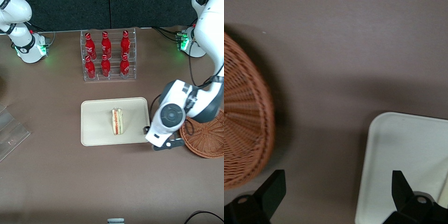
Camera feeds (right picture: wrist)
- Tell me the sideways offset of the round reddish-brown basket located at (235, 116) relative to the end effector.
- 7.6 inches to the left
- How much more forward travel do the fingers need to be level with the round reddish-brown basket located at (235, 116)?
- Approx. 6.2 inches
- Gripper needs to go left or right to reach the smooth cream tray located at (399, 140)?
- Right
